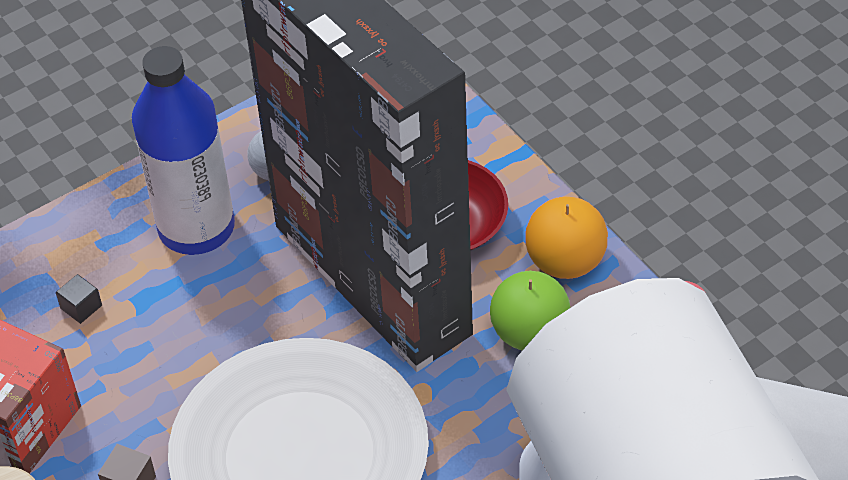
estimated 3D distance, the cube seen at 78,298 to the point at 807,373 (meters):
1.06
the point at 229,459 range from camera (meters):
1.47
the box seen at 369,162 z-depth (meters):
1.37
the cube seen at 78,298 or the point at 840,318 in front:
cube seen at 78,298
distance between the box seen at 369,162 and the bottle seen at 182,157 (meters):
0.20
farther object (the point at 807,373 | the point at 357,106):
point at 807,373
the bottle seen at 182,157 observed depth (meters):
1.50
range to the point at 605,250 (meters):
1.55
